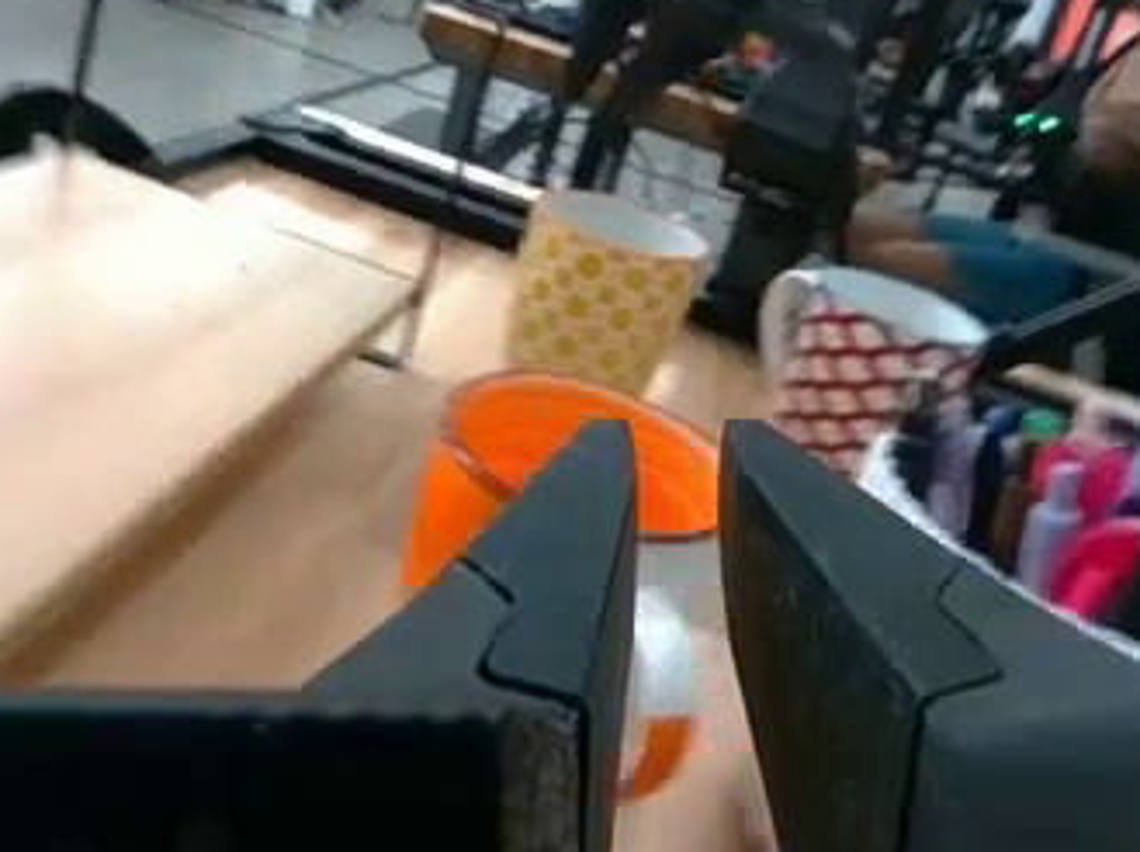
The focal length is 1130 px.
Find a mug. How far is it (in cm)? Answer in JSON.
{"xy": [615, 261], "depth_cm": 50.4}
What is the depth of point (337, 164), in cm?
80.0
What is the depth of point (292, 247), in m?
0.546
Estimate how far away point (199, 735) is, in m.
0.035
